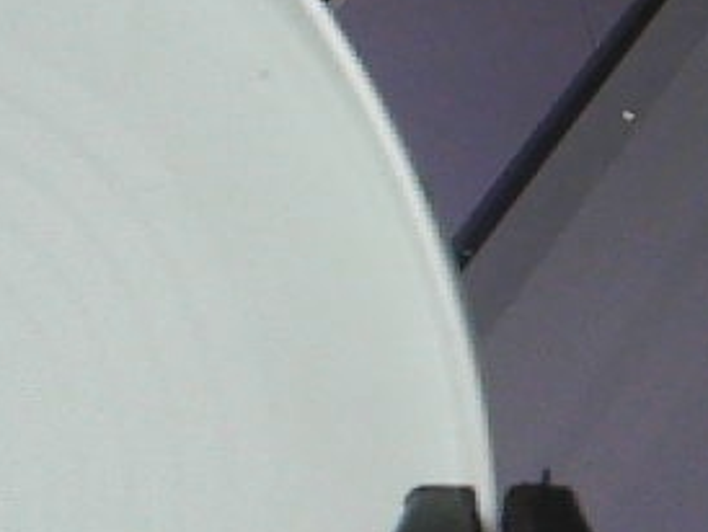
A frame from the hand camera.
Q1. Given the spot at x=440, y=334 and the spot at x=6, y=375, return the one closer to the camera.
A1. the spot at x=440, y=334

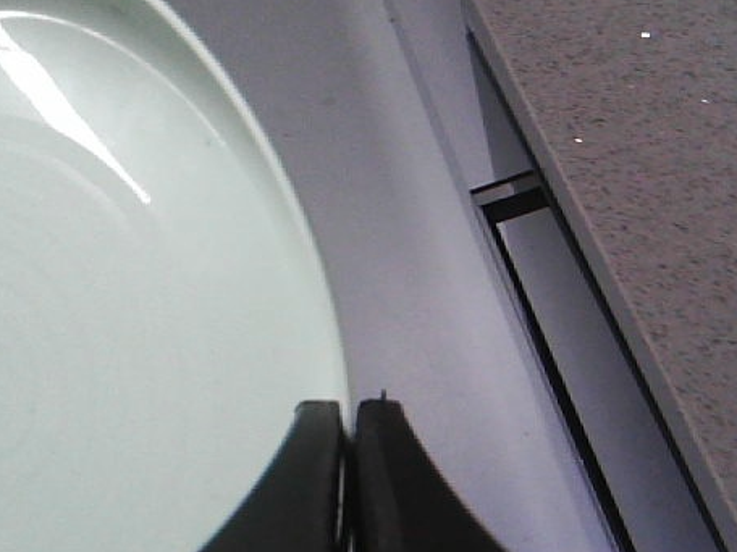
Q2. Given the spot at x=164, y=170 and the spot at x=519, y=412, return the one closer to the camera.
A2. the spot at x=164, y=170

